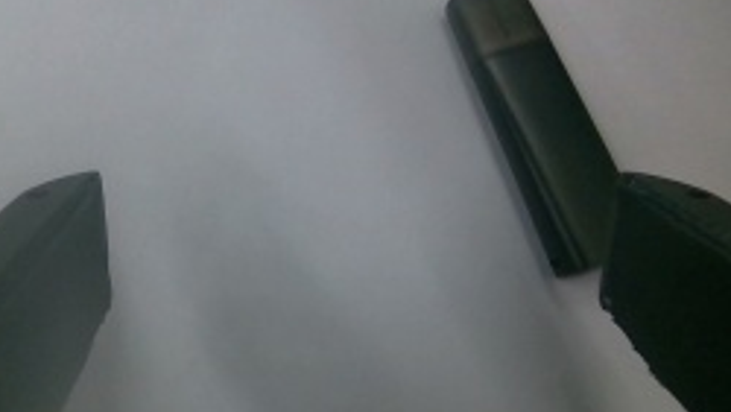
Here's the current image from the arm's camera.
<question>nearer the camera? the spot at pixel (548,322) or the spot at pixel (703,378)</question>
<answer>The spot at pixel (703,378)</answer>
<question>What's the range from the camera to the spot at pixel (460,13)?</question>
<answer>0.135 metres</answer>
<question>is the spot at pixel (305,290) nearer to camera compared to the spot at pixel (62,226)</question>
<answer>No</answer>
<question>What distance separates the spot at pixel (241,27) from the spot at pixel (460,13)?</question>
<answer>0.047 metres</answer>
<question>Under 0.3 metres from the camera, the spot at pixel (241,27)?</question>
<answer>Yes</answer>
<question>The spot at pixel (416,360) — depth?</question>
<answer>0.121 metres</answer>
